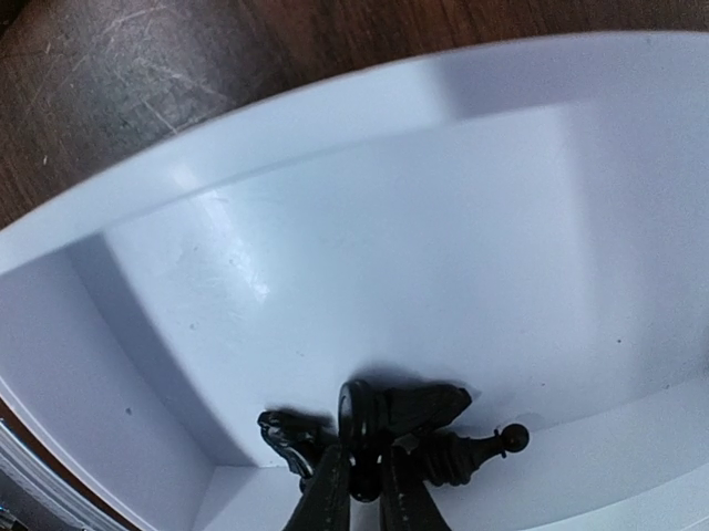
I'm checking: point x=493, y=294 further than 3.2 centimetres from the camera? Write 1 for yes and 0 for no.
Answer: 1
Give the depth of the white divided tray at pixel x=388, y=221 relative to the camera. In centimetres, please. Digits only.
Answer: 7.1
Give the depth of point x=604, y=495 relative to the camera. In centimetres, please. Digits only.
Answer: 7.3
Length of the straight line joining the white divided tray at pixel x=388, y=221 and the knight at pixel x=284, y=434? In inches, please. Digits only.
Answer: 2.6
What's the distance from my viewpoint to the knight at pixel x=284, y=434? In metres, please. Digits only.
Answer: 0.094
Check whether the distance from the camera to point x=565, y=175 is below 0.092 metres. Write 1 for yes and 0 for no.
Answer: 1
